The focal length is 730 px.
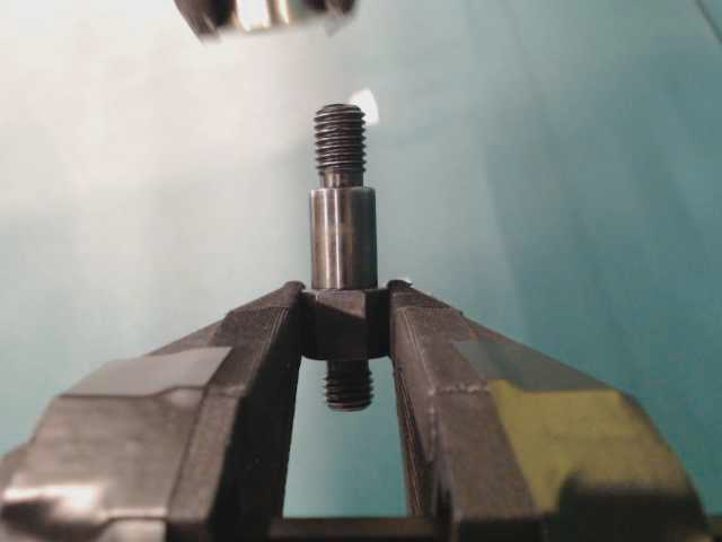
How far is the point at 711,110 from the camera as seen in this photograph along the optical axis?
28.0 centimetres

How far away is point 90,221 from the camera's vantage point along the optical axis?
31.1 cm

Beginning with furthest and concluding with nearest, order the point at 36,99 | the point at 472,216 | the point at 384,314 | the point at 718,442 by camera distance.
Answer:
the point at 36,99 > the point at 472,216 > the point at 718,442 > the point at 384,314

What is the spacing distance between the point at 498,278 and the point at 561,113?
0.078m

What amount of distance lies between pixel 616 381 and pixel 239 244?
14.9 centimetres

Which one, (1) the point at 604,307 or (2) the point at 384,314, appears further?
(1) the point at 604,307

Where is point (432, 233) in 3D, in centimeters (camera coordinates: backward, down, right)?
(-27.8, -1.8, 2.9)

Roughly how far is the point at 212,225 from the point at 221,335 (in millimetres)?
194

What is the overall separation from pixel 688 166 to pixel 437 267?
0.328ft

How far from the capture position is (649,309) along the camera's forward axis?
0.249 m

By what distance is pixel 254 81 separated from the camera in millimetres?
331

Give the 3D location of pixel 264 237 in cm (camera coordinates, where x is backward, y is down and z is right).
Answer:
(-29.2, -1.7, -3.7)

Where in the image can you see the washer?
(264,15)

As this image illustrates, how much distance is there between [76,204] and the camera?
31.7 cm

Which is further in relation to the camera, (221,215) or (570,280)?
(221,215)

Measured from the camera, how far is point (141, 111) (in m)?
0.335

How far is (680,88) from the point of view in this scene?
0.941 ft

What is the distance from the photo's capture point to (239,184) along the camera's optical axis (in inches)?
12.05
